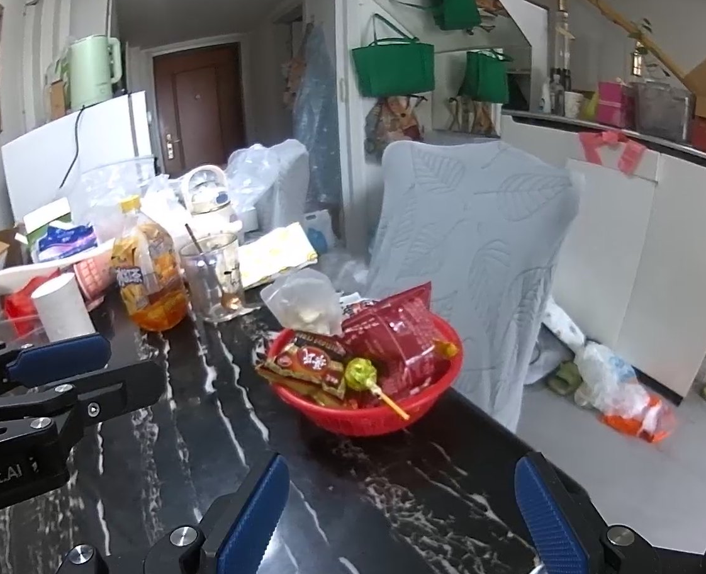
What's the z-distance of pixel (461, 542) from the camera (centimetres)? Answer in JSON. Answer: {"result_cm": 21.7}
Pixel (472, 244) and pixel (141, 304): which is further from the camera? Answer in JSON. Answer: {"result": "pixel (472, 244)"}
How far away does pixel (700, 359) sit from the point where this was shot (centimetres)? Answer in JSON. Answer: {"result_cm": 101.8}
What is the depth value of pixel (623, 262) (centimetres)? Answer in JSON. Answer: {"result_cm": 124.1}
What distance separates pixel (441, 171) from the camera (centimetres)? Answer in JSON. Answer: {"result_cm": 71.1}
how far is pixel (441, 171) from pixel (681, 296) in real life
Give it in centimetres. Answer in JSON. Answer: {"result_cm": 111.2}
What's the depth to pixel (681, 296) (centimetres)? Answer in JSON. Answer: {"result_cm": 105.6}
